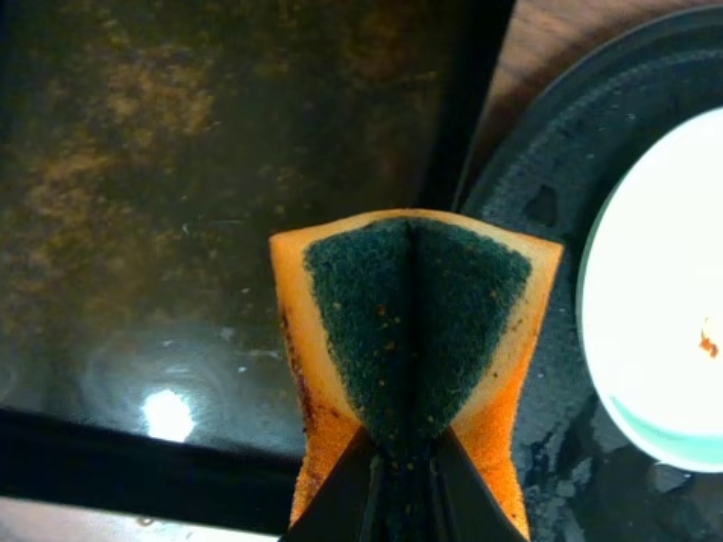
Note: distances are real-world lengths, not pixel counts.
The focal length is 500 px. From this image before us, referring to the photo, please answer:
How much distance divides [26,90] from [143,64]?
43 mm

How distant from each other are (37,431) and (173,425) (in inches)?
2.01

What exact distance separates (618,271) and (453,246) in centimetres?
19.1

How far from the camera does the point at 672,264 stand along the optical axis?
0.792 ft

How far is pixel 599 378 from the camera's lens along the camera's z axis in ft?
0.785

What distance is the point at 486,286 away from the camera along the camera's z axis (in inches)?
3.19

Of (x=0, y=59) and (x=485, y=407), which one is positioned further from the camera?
(x=0, y=59)

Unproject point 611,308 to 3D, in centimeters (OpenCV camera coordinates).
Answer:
(12.7, 1.9, 23.9)

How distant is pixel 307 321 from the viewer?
0.277ft

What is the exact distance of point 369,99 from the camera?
217mm

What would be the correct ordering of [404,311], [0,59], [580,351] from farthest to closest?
[580,351] > [0,59] > [404,311]

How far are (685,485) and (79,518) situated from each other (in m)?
0.310

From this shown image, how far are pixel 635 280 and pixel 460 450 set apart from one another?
206 mm

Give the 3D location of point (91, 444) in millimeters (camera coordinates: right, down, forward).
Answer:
(-111, 72, 212)

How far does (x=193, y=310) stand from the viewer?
21.6 cm

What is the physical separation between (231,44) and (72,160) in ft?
0.256

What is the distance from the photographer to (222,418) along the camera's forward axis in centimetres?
22.2

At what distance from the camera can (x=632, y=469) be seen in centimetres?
25.9

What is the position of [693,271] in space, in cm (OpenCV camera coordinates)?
(17.5, 0.0, 24.4)

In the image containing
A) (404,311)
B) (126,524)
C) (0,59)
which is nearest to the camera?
(404,311)

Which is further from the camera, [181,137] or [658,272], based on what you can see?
[658,272]

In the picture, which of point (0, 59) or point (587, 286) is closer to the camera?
point (0, 59)

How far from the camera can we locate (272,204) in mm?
216
